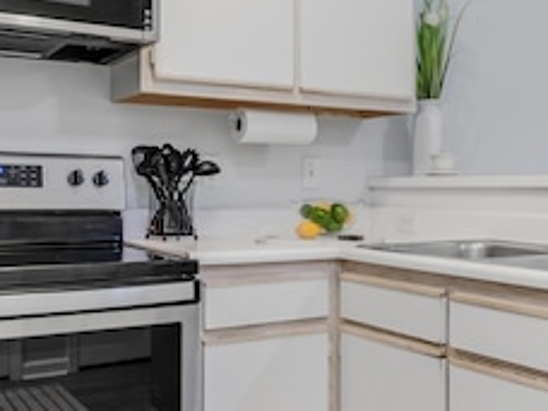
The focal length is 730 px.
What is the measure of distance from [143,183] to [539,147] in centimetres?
198

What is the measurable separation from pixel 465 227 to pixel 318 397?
0.77 metres

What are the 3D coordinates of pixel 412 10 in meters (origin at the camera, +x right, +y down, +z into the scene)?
(0.49, -0.70, 2.62)

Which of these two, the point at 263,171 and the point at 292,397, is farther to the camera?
the point at 263,171

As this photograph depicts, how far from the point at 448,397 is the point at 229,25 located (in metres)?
1.25

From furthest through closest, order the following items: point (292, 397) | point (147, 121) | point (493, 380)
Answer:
1. point (147, 121)
2. point (292, 397)
3. point (493, 380)

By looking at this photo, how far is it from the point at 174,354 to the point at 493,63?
2179mm

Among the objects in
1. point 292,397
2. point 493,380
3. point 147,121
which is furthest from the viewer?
point 147,121

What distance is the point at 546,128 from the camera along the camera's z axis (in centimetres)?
347

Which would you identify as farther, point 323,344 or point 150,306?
point 323,344

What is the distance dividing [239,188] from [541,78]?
1.69m

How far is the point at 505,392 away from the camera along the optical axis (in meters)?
1.62

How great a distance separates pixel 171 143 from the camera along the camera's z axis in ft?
8.16

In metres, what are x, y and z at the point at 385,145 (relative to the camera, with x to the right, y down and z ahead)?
(0.46, -0.25, 3.01)

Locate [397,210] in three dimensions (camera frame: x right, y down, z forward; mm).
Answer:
(467, 17, 2789)

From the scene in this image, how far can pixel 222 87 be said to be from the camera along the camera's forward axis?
7.37ft

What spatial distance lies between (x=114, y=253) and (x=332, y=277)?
25.1 inches

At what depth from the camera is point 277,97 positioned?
2.36 m

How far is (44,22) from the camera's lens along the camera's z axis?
184 cm

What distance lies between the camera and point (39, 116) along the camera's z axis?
2265mm

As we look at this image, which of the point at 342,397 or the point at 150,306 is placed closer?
the point at 150,306

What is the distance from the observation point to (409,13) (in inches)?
103

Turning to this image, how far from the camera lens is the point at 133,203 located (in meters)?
2.40
